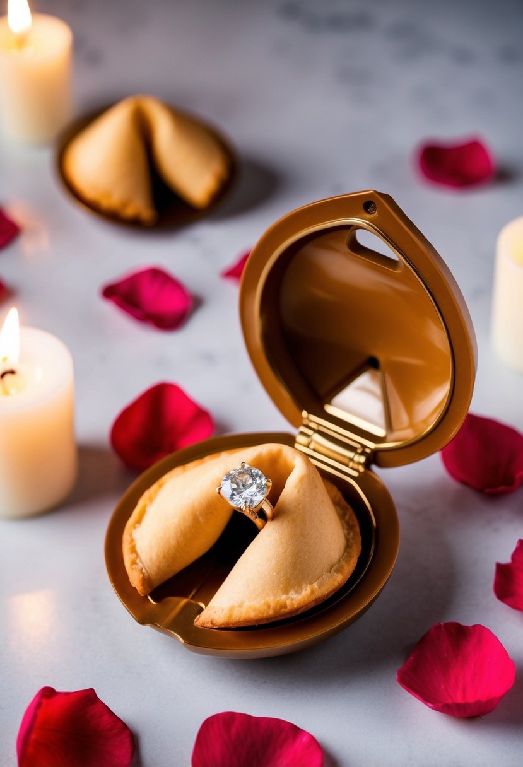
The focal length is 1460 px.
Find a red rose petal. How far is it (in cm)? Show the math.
Location: (458, 670)
Edges: (400, 668), (514, 672)
Size in the image = sqrt((514 - 400)^2 + (672 - 668)^2) = 114 px
Actual size: about 3.4 cm
Distance from the camera = focal length * actual size / size in the image = 1460 * 3.4 / 114 = 43.5 cm
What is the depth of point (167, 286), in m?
0.566
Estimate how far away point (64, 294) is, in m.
0.574
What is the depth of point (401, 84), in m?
0.698
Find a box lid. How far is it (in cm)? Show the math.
Location: (359, 327)
Edges: (288, 214), (436, 448)
Size in the image = sqrt((436 - 288)^2 + (448 - 214)^2) = 277 px
Actual size: about 8.6 cm
Distance from the camera = focal length * actual size / size in the image = 1460 * 8.6 / 277 = 45.3 cm
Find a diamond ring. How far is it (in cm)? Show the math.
Location: (248, 493)
Edges: (231, 470), (267, 521)
Size in the image = sqrt((267 - 231)^2 + (521 - 470)^2) = 62 px
Actual size: about 1.8 cm
Distance from the camera = focal length * actual size / size in the image = 1460 * 1.8 / 62 = 42.4 cm
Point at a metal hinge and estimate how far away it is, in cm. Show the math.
Location: (331, 446)
Edges: (299, 429), (366, 463)
Size in the image = sqrt((366 - 299)^2 + (463 - 429)^2) = 75 px
Actual size: about 2.4 cm
Distance from the camera = focal length * actual size / size in the image = 1460 * 2.4 / 75 = 46.7 cm
